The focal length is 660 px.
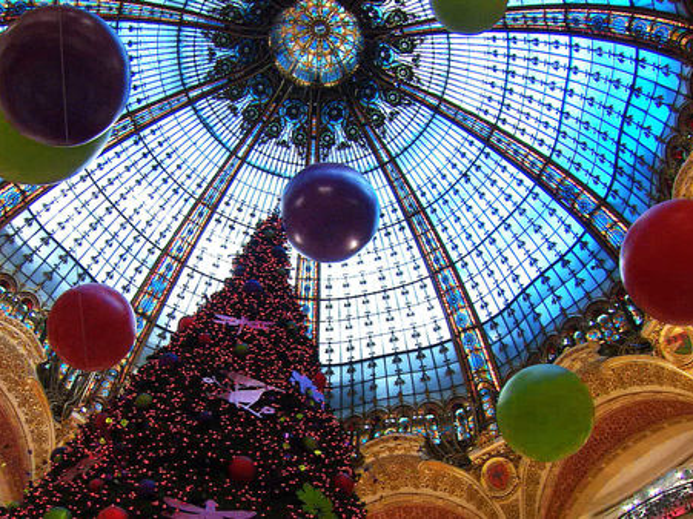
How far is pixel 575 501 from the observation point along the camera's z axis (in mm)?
14438

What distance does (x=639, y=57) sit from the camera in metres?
13.9

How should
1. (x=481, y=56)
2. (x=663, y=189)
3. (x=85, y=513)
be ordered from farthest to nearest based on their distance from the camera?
1. (x=481, y=56)
2. (x=663, y=189)
3. (x=85, y=513)

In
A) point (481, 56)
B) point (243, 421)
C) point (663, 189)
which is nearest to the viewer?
point (243, 421)

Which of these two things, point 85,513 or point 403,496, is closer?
point 85,513

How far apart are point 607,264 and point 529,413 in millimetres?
8626

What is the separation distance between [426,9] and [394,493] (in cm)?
1145

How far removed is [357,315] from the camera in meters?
18.7

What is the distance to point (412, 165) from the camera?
18.1 meters

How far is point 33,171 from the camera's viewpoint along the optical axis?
250 inches

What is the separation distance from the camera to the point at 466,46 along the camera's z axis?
16.3 metres

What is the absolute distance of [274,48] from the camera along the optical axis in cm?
1686

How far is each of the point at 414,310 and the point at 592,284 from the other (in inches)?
187

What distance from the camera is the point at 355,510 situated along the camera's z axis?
9.22 metres

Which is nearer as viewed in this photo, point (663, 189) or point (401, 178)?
point (663, 189)

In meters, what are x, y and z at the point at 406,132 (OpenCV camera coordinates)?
(1.61, -3.43, 17.83)

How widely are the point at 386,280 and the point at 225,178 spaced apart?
5335 mm

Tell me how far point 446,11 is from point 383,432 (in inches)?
438

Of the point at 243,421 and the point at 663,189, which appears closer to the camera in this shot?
the point at 243,421

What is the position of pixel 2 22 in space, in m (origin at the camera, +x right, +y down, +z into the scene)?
(-6.98, -4.82, 12.94)

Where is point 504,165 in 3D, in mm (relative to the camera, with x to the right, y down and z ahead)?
(4049, -2425, 17051)

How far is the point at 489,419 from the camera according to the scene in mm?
15598

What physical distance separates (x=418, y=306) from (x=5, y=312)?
10.4 m
